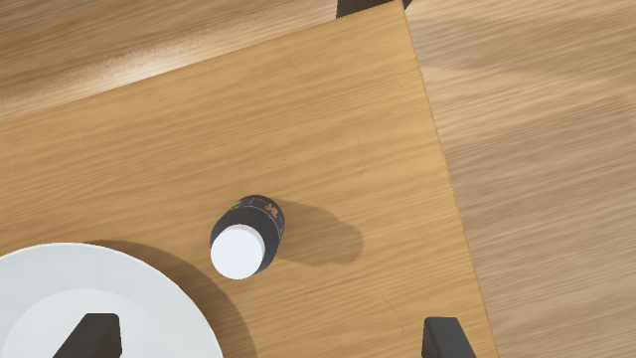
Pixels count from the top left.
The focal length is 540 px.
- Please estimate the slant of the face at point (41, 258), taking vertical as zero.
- 56 degrees
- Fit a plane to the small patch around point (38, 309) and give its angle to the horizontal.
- 1 degree
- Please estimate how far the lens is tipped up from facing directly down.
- 7 degrees
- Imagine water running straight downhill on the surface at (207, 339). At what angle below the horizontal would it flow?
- 36 degrees
